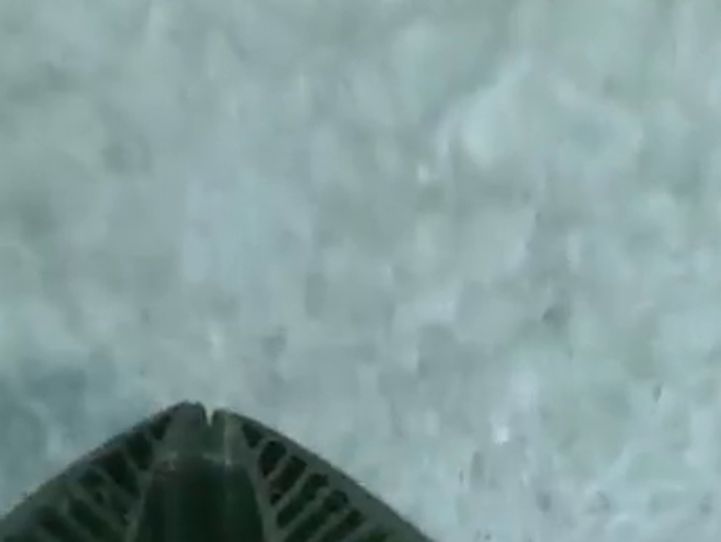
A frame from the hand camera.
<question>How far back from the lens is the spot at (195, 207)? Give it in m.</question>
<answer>about 0.176 metres</answer>
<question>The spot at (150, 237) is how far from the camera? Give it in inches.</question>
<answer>about 6.8 inches</answer>
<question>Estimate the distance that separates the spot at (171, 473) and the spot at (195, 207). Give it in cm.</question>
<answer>about 7.3 centimetres</answer>
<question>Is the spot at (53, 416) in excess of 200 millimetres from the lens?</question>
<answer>no</answer>
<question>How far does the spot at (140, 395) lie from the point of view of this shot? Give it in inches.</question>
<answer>about 6.5 inches</answer>
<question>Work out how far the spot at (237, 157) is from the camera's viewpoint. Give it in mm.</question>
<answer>about 179 millimetres</answer>
